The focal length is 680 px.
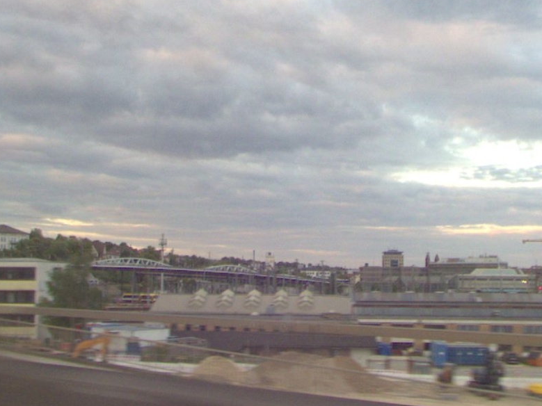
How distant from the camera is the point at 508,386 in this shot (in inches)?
2781

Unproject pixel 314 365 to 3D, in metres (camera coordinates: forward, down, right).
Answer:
(62.31, 14.44, 3.98)

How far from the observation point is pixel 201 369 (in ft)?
72.1

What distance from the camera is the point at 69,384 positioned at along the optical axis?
20457 millimetres

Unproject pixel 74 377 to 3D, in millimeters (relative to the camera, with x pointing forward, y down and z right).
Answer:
(20669, 5182, -6048)

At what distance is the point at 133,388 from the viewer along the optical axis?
64.0 ft

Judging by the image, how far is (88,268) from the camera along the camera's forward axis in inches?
3127

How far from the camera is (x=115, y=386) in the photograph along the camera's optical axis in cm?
1983

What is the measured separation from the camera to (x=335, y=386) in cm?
6029

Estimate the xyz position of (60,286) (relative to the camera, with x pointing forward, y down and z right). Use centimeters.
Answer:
(7836, 931, -2437)

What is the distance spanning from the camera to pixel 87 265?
7944cm

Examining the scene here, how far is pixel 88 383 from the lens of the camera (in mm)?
20359
